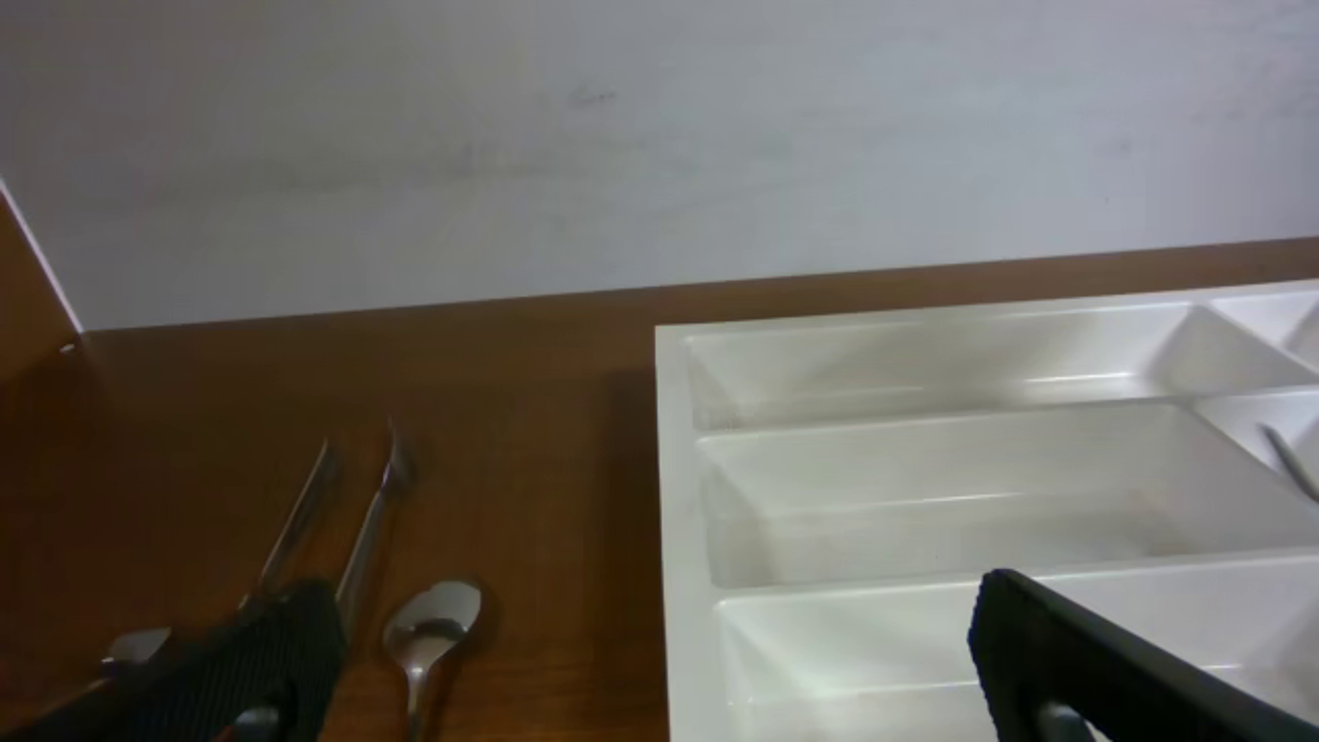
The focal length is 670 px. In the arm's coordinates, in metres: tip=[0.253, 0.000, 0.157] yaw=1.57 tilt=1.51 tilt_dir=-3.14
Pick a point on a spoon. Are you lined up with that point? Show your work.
Spoon: at (433, 621)
Spot straight below the gripper: below the image
Offset right in the image ≈ -0.116 m
Offset up in the image ≈ 0.142 m
Image right, in the arm's axes = (cos(yaw), sin(yaw)) = (cos(1.57), sin(1.57)) = (0.001, 1.000)
Image up, in the arm's axes = (-sin(yaw), cos(yaw)) = (-1.000, 0.001)
Move = offset right × image right + offset up × image up = -0.116 × (0.001, 1.000) + 0.142 × (-1.000, 0.001) = (-0.142, -0.116) m
Target = tip + move = (0.253, 0.000) + (-0.142, -0.116) = (0.111, -0.116) m
Distance to move = √((-0.142)² + (-0.116)²) = 0.183 m
Lined up (within 0.02 m)? 0.183 ≥ 0.02, so no
